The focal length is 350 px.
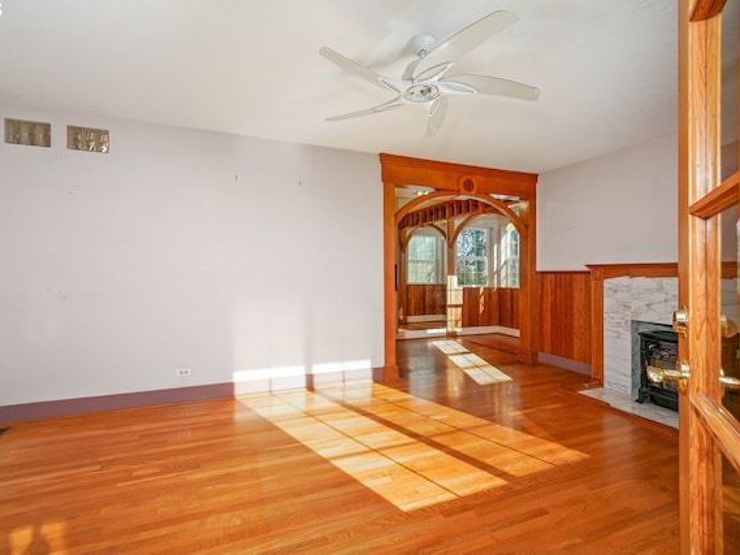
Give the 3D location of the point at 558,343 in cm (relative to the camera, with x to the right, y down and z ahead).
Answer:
(280, 99, 534)

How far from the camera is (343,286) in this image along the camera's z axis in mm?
4429

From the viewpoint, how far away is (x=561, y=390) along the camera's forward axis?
414 centimetres

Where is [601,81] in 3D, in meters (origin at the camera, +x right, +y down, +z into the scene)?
(1.86, -1.58, 2.90)

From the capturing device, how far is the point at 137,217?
11.5 ft

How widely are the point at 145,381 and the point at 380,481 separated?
270cm

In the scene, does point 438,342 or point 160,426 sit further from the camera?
point 438,342

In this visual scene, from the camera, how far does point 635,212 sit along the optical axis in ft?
14.5

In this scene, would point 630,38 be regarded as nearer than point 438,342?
Yes

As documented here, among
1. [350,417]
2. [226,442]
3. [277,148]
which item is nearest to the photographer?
[226,442]

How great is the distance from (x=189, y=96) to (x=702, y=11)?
3.36 metres

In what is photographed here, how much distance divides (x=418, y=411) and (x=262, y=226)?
8.60ft

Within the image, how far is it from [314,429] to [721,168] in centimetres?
300

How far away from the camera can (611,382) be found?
4.14 m

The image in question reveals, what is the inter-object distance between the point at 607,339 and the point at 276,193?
14.1 ft

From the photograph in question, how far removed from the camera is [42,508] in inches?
76.8

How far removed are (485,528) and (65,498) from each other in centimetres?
244

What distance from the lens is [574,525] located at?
74.6 inches

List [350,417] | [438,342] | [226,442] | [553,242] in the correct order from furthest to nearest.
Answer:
[438,342]
[553,242]
[350,417]
[226,442]

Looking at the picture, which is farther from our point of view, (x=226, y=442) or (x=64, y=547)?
(x=226, y=442)

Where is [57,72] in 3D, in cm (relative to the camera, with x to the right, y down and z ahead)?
(-239, -157, 261)

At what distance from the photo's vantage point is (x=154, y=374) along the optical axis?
3.56 metres

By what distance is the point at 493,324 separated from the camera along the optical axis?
8.98 m
